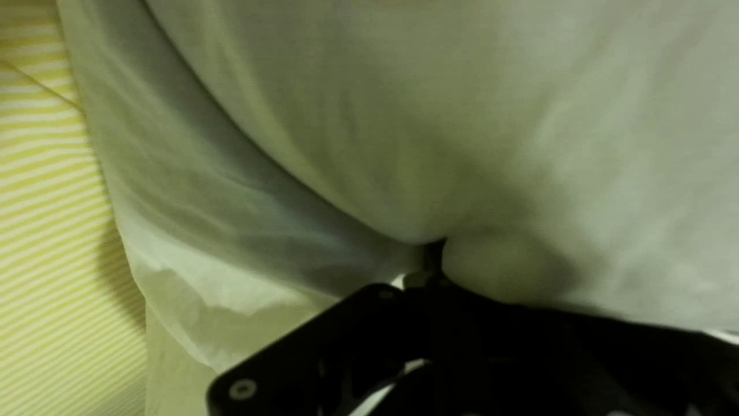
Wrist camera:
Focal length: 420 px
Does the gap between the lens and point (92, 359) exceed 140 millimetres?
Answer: yes
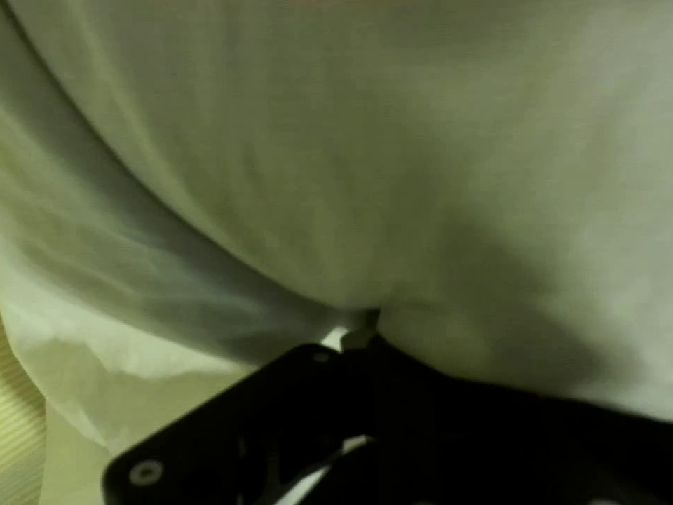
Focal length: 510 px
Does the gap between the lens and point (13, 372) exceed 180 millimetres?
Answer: yes
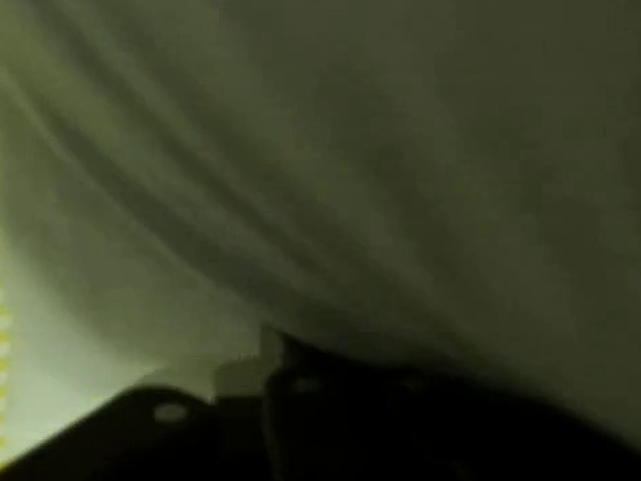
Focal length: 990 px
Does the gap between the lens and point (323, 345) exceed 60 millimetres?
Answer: yes
